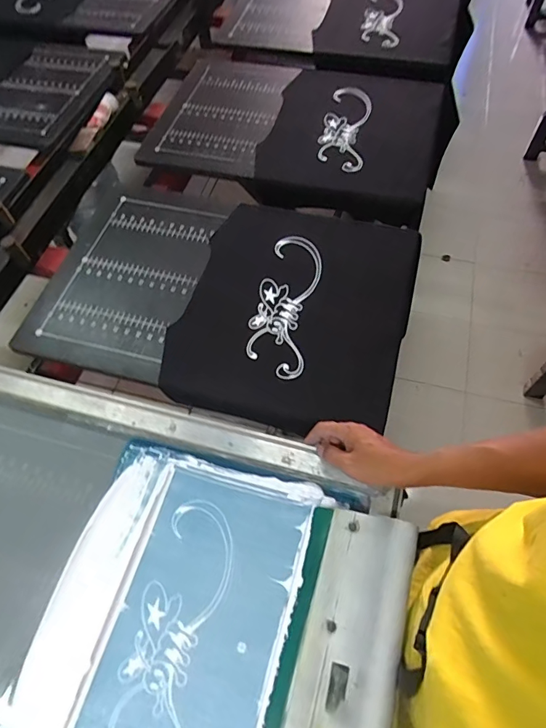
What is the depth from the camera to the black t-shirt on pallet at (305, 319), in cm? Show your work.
Edge pixels: (164, 336), (394, 382)
Actual size parallel to the image plane ≈ 39.2 cm
Size in the image = √((394 − 164)² + (382 − 336)²) = 235 px
Focal length ≈ 450 px
Depth = focal length × actual size ÷ size in the image = 450 × 39.2 ÷ 235 = 75.1 cm
